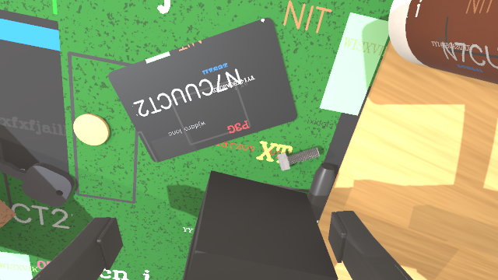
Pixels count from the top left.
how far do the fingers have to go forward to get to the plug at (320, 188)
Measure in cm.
About 3 centimetres, forward only.

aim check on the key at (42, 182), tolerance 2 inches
no

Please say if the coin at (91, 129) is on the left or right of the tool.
Left.

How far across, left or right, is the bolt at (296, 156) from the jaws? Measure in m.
0.04 metres right to line up with the bolt at (296, 156).

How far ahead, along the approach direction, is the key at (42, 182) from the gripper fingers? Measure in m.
About 0.03 metres along the axis.

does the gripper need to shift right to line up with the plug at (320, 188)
yes

